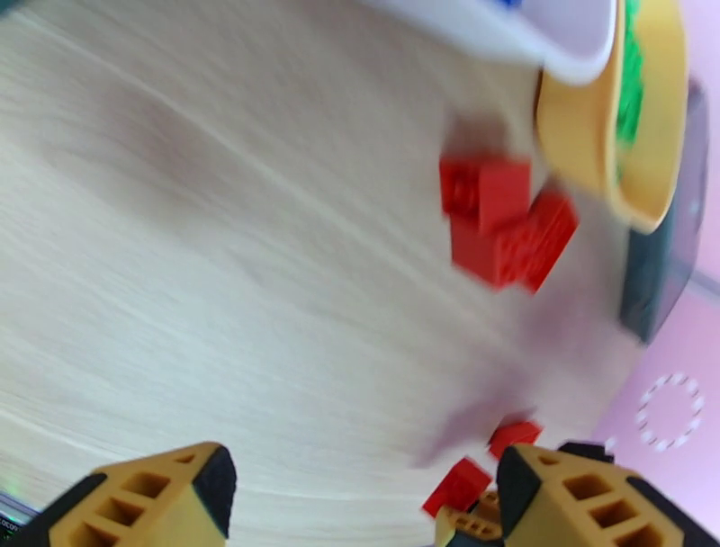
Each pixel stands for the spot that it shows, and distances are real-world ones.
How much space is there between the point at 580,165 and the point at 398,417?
0.204 metres

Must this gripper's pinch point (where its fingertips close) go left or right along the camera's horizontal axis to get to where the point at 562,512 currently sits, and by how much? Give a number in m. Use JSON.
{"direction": "right", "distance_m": 0.037}

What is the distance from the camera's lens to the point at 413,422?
0.873 feet

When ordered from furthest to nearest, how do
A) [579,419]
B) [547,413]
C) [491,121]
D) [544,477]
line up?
[579,419] > [547,413] > [491,121] > [544,477]

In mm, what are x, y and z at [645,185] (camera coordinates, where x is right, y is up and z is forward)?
(243, 82, 244)

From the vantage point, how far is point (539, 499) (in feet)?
0.210

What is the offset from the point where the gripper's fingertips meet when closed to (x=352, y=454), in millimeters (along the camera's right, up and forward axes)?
(-10, -74, 158)

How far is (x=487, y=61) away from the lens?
0.572 feet

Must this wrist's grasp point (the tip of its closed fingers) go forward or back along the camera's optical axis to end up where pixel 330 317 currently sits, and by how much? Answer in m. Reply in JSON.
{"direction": "forward", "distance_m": 0.103}

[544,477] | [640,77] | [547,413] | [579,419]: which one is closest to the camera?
[544,477]

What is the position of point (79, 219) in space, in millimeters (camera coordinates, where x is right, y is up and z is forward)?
(-114, 25, 116)

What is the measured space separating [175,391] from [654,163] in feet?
1.267

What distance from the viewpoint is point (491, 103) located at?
7.35 inches

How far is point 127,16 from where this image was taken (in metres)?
0.092

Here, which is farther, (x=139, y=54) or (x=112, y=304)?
(x=112, y=304)

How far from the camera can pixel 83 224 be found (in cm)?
11.8

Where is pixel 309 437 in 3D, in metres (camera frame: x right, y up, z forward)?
(-0.034, -0.098, 0.221)

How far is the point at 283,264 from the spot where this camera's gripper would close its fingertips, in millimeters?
104

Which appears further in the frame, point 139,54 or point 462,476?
point 462,476

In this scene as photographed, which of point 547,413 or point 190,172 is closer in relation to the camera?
point 190,172

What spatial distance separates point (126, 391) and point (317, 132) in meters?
0.153

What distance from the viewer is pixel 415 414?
0.861 ft

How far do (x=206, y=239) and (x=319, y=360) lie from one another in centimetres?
9.0

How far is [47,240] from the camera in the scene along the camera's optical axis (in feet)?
0.364

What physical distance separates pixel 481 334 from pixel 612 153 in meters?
0.156

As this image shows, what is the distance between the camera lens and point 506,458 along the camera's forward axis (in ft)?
0.279

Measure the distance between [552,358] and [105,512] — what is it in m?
0.380
